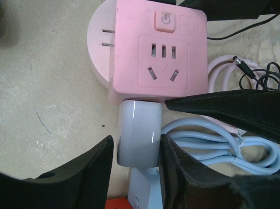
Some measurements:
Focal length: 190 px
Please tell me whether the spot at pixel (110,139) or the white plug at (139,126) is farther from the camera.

The spot at pixel (110,139).

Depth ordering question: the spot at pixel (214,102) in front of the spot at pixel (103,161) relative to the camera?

Yes.

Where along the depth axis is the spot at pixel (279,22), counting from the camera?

23.6 cm.

